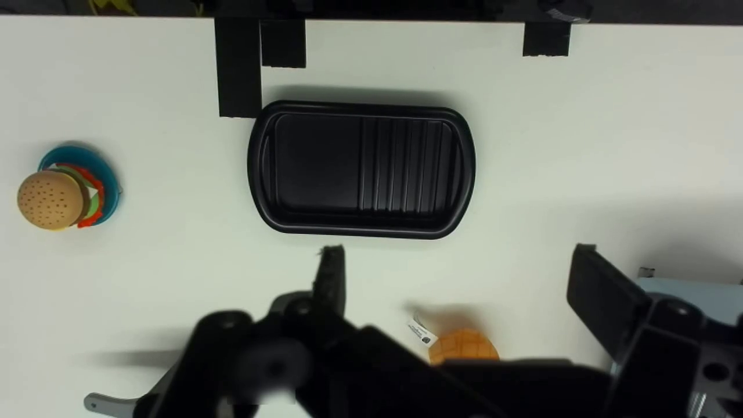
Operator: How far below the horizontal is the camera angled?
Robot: ~73°
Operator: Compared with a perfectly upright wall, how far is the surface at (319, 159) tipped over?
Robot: ~89°
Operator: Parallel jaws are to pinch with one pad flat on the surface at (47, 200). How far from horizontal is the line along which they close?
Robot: ~77°
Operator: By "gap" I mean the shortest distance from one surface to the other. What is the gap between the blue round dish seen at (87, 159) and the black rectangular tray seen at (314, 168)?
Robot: ~7 in
